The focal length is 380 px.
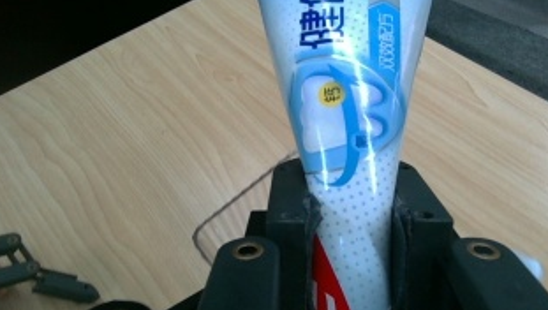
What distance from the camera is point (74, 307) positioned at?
29.3 cm

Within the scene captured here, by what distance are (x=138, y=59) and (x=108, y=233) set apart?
8.87 inches

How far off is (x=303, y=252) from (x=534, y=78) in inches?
54.81

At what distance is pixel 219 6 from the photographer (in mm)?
513

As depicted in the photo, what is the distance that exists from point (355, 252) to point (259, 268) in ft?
0.074

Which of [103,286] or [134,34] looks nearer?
[103,286]

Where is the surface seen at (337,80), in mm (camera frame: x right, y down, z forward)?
(13, -15, 78)

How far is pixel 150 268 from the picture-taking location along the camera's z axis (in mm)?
302

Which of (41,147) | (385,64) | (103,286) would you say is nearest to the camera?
(385,64)

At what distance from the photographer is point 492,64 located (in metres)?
1.218

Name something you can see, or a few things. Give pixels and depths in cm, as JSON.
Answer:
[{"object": "tube", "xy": [344, 88], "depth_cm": 7.7}]

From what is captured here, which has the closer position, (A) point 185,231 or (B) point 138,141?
(A) point 185,231

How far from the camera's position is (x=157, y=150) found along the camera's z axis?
37.6 cm

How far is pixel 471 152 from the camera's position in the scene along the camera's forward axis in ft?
1.066

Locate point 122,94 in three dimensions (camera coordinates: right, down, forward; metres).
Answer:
(-0.162, -0.065, 0.432)

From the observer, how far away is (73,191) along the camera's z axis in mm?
359

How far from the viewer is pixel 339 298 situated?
0.076 m

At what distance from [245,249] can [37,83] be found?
18.96 inches
